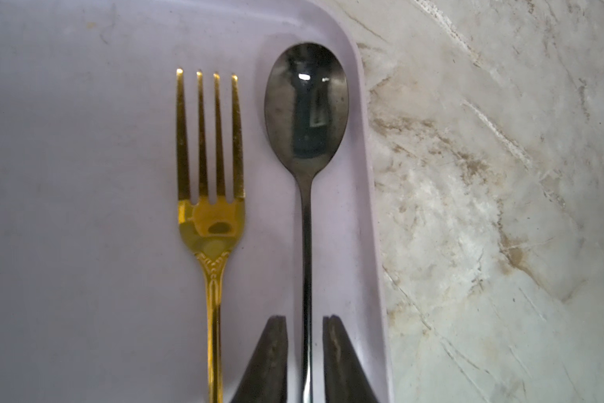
Q1. Are my fingertips within 4 centimeters of the tray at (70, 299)? (yes/no)
A1. No.

